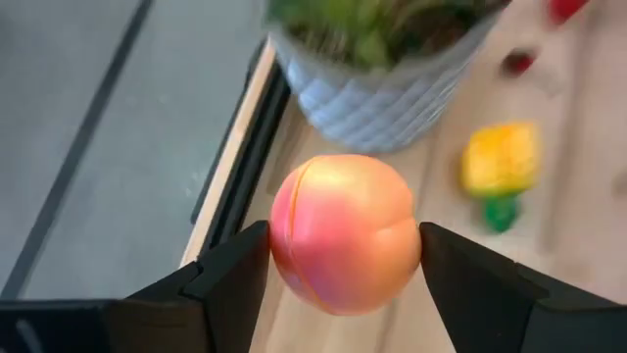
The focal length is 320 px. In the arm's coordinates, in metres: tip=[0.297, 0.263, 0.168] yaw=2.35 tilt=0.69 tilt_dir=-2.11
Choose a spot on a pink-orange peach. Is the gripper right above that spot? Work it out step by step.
Pink-orange peach: at (345, 239)
Where the gripper would land: (345, 234)
Error right in the picture: about 0.002 m
Error up in the picture: about -0.004 m
Picture right, in the arm's axes = (cos(yaw), sin(yaw)) = (cos(2.35), sin(2.35)) = (-0.703, 0.711)
Picture up, in the arm's axes = (-sin(yaw), cos(yaw)) = (-0.711, -0.703)
Move = error right * picture right + error up * picture up = 0.002 * (-0.703, 0.711) + (-0.004) * (-0.711, -0.703) = (0.001, 0.004) m
New position = tip + move = (0.297, 0.263) + (0.001, 0.004) = (0.298, 0.267) m
Distance to move = sqrt(0.001^2 + 0.004^2) = 0.004 m
Lined up (within 0.02 m)? 0.004 < 0.02, so yes
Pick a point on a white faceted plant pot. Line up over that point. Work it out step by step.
White faceted plant pot: at (370, 109)
Where the gripper would land: (345, 234)
Error right in the picture: about 0.010 m
Error up in the picture: about 0.079 m
Picture right, in the arm's axes = (cos(yaw), sin(yaw)) = (cos(2.35), sin(2.35)) = (-0.703, 0.711)
Picture up, in the arm's axes = (-sin(yaw), cos(yaw)) = (-0.711, -0.703)
Move = error right * picture right + error up * picture up = 0.010 * (-0.703, 0.711) + 0.079 * (-0.711, -0.703) = (-0.063, -0.048) m
New position = tip + move = (0.297, 0.263) + (-0.063, -0.048) = (0.234, 0.215) m
Distance to move = sqrt((-0.063)^2 + (-0.048)^2) = 0.079 m
Lined up already (within 0.02 m)? 0.079 >= 0.02, so no
